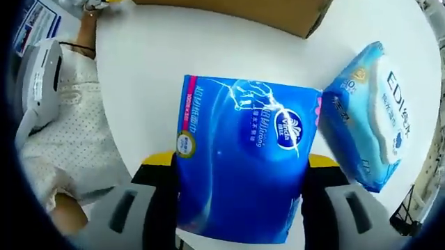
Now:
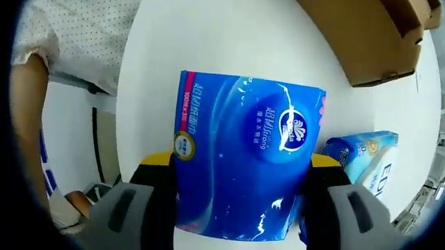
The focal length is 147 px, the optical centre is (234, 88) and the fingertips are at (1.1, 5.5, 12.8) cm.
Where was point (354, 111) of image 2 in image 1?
[325, 55]
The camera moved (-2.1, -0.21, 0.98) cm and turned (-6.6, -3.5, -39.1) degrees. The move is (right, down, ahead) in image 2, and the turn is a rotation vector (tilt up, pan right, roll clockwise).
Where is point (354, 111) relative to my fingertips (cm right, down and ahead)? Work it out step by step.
Same point in image 1: (325, 55)
Lens distortion: too large to triangulate
Estimated depth ≈ 13.5 cm
Right of the camera ≈ 14.7 cm
Down from the camera ≈ 2.9 cm
Offset = (right, down, depth) − fingertips = (14.7, 2.9, 13.5) − (1.1, 5.5, 12.8) = (13.6, -2.6, 0.7) cm
Between the fingers? no
